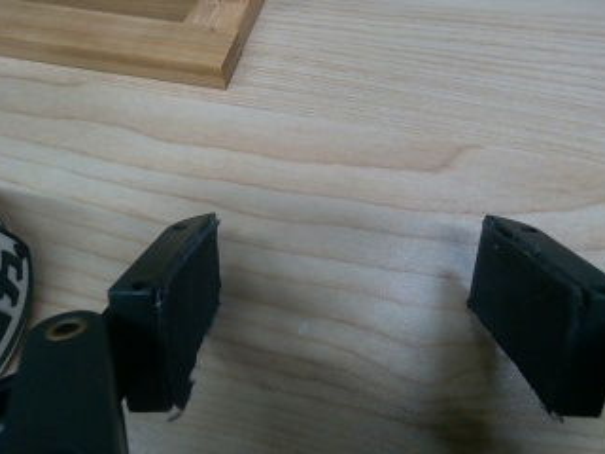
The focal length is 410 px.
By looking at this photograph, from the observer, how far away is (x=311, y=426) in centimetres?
9.2

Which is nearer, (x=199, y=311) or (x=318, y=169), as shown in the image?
(x=199, y=311)

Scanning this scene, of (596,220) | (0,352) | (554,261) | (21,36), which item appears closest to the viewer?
(554,261)

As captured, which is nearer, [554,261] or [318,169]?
[554,261]

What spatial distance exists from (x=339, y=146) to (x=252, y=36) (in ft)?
0.201

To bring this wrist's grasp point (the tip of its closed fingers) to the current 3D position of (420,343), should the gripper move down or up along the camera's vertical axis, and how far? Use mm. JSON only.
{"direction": "down", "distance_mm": 22}

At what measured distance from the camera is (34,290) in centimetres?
10.8

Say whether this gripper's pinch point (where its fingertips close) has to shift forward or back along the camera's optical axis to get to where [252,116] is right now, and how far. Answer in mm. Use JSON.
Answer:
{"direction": "forward", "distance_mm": 25}

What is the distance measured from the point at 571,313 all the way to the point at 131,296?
2.66 inches

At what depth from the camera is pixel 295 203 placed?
0.395ft

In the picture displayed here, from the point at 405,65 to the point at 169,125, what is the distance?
0.283 feet

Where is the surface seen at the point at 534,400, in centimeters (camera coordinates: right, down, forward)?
(5.4, 4.0, 9.4)

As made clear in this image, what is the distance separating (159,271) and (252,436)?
4.7 centimetres

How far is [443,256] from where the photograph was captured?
112 mm

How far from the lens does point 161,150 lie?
0.427 ft

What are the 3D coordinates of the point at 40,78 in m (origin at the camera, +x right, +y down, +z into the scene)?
(-0.094, -0.053, 0.146)

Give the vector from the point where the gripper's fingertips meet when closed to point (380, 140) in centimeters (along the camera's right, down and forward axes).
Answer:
(1.5, -3.4, 1.9)

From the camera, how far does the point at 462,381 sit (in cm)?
9.6

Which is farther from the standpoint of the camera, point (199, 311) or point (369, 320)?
point (369, 320)

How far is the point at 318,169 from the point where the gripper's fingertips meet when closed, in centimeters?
2.8

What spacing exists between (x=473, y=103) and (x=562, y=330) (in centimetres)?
9.7

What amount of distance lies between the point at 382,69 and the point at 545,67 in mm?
59

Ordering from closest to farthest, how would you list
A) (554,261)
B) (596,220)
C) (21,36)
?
(554,261)
(596,220)
(21,36)

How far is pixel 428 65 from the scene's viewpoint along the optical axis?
0.148 metres

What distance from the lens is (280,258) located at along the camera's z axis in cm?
11.2

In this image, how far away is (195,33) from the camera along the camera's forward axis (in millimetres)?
143

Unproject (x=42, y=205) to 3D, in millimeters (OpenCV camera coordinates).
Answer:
(-76, -6, 120)
